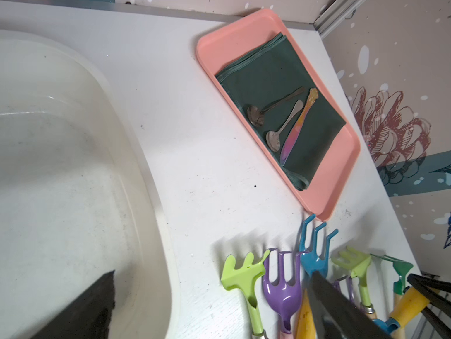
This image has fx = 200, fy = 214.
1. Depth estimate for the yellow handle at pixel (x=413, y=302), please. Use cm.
The camera is 29.3 cm from the yellow handle at pixel (x=413, y=302).
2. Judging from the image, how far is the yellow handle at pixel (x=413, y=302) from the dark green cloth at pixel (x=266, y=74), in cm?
Roughly 42.2 cm.
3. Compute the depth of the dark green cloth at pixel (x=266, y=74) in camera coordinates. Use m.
0.394 m or so.
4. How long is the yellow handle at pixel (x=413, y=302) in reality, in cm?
My estimate is 5.6 cm.
